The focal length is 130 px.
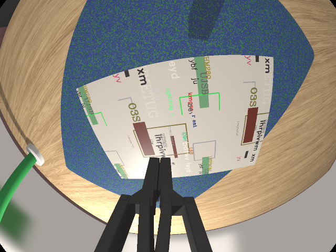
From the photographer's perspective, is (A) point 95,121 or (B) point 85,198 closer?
(A) point 95,121

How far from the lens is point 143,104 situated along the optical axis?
0.168 m

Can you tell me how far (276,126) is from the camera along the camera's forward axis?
172 mm

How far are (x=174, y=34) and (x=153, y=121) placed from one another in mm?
119

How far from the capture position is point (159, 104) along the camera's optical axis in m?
0.167

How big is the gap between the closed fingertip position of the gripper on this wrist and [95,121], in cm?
13.6

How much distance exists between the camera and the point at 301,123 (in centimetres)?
16.2

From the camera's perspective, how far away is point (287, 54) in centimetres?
10.8

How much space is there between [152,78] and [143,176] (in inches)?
7.71

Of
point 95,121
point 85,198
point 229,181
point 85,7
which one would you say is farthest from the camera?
point 85,198

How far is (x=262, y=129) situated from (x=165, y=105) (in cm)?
16.9

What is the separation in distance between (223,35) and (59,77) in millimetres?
251

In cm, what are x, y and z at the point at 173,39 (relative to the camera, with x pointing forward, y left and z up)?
(12.4, -0.7, 10.0)

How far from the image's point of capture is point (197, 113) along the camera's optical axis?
17.1 cm

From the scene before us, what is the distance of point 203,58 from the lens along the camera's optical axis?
13.3cm

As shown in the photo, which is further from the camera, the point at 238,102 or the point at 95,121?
the point at 95,121

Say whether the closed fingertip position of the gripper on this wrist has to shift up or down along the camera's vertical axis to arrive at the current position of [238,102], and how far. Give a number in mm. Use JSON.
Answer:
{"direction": "up", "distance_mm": 72}

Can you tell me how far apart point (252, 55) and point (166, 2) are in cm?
12.6

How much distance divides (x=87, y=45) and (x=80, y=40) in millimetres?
17

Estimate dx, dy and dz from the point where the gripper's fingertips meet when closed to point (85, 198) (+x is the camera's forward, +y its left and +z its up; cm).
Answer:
(25.8, 32.3, -25.4)

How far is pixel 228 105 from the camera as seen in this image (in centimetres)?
16.1

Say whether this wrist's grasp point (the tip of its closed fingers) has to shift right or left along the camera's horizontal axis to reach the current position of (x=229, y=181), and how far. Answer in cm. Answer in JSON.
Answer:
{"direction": "right", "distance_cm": 14.8}

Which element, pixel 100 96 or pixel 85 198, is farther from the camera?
pixel 85 198

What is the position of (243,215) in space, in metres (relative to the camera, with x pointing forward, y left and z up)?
(0.405, -0.341, -0.408)

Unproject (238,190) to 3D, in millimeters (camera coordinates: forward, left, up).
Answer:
(274, -190, -172)

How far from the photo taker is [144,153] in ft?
0.706

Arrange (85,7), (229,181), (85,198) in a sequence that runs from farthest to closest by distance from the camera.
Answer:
(85,198), (229,181), (85,7)
